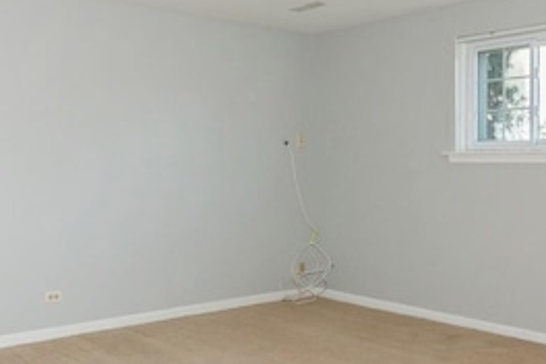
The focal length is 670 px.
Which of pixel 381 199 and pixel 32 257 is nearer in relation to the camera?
pixel 32 257

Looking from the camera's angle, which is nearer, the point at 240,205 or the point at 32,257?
the point at 32,257

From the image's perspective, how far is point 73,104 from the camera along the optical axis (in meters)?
4.72

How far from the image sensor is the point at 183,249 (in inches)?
214

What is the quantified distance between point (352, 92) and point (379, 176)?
0.80 meters

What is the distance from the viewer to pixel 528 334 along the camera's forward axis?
4.97 m

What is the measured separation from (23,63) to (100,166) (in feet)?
3.08

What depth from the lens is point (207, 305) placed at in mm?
5616

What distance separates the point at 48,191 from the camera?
181 inches

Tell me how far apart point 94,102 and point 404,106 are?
100 inches

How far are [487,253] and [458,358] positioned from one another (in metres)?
1.05

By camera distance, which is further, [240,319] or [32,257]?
[240,319]

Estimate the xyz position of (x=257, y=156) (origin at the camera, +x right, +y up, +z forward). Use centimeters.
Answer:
(-16, 24, 599)

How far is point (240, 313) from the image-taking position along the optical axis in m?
5.60

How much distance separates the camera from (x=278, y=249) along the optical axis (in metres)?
6.15

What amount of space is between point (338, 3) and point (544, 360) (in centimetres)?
287

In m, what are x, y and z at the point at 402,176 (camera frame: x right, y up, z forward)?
(1.05, 0.05, 5.72)

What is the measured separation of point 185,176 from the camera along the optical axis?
215 inches

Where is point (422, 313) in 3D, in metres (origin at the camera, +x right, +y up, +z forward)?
(1.18, -1.05, 5.58)

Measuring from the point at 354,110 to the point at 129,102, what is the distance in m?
2.07

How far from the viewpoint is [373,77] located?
5.90 m
